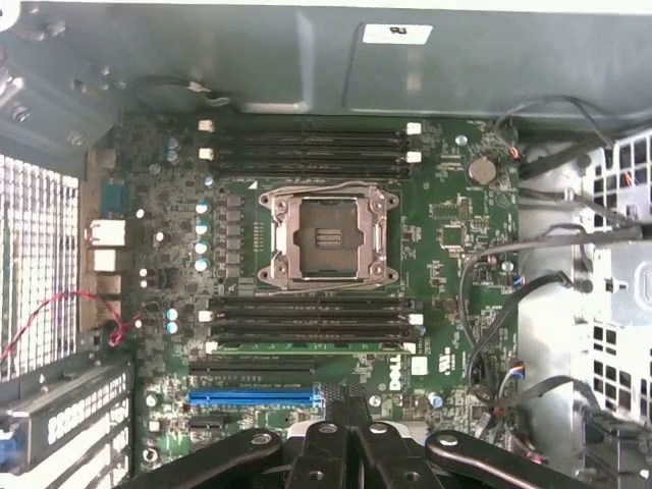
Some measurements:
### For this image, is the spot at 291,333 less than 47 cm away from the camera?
yes

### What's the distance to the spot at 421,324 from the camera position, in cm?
28.3 cm

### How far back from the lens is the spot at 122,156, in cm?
28.6 cm

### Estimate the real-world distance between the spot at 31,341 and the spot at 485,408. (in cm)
29.9 cm

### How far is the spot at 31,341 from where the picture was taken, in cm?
21.5 cm

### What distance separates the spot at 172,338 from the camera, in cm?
29.6 cm

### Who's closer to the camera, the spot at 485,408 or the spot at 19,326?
the spot at 19,326

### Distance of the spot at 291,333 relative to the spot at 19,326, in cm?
16.3 cm

